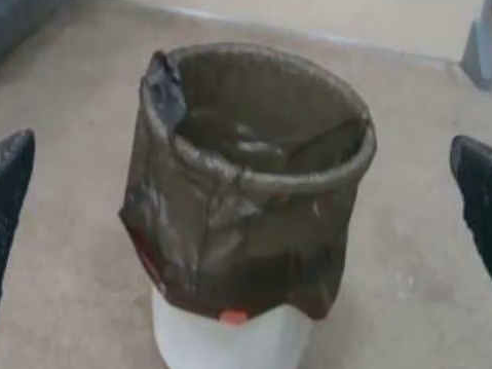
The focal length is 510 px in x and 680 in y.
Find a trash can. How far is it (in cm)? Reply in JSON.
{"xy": [255, 145], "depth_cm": 67.2}
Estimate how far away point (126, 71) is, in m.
1.19
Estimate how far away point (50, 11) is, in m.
1.40
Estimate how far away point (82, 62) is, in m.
1.20
